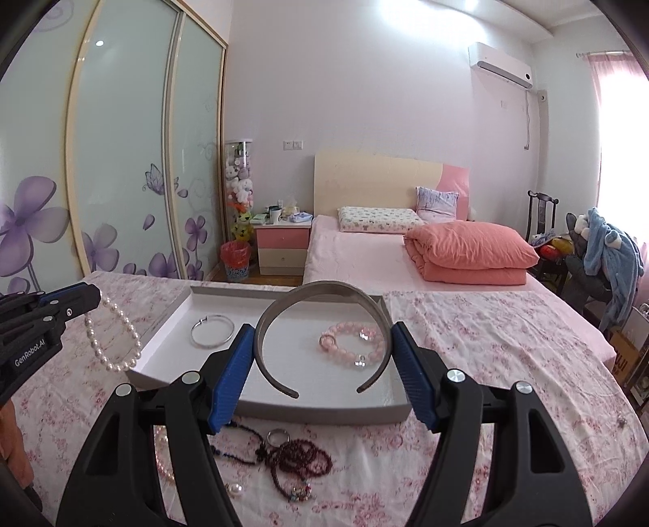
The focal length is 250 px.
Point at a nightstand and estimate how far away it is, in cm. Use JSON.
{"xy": [282, 244], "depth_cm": 204.7}
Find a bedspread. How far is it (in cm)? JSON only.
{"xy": [449, 324], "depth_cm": 36.1}
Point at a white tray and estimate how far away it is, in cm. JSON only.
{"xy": [294, 357], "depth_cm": 30.0}
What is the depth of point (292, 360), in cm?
29.4
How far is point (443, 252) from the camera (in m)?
1.07
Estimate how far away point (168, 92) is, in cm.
108.7
